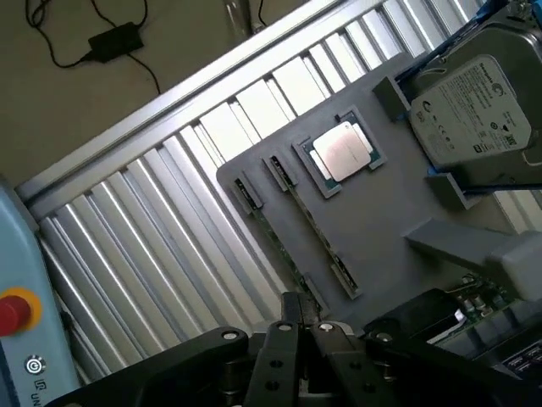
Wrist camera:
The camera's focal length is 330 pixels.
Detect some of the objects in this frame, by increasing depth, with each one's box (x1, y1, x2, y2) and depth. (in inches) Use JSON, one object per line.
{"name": "silver hard drive", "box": [401, 5, 542, 189], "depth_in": 8.3}
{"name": "green circuit board", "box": [435, 273, 517, 344], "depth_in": 9.5}
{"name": "green circuit board", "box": [271, 156, 358, 296], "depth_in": 11.3}
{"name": "silver CPU processor", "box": [311, 121, 373, 181], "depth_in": 11.3}
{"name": "green circuit board", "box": [235, 180, 319, 306], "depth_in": 11.7}
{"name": "gray plastic tray", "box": [217, 54, 511, 327], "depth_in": 12.0}
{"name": "black power adapter", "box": [86, 22, 144, 63], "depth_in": 44.2}

